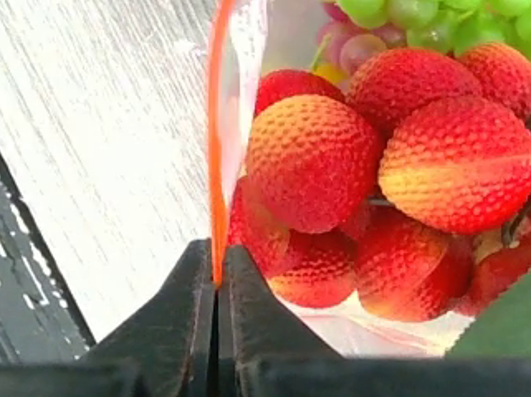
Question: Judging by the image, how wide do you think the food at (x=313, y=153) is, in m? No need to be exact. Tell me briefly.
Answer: The food at (x=313, y=153): about 0.04 m.

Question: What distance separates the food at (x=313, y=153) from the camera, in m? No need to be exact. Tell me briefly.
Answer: About 0.17 m from the camera.

